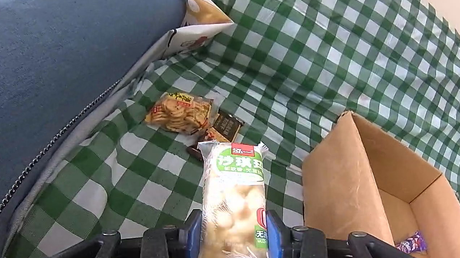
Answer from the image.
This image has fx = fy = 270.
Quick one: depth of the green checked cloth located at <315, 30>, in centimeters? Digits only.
52.3
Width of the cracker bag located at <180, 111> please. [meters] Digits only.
0.058
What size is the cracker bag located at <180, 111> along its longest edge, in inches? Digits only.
3.3
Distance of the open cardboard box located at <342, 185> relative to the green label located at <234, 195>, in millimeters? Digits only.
208
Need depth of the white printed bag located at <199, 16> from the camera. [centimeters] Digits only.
46.2
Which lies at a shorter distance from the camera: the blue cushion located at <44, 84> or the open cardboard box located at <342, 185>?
blue cushion
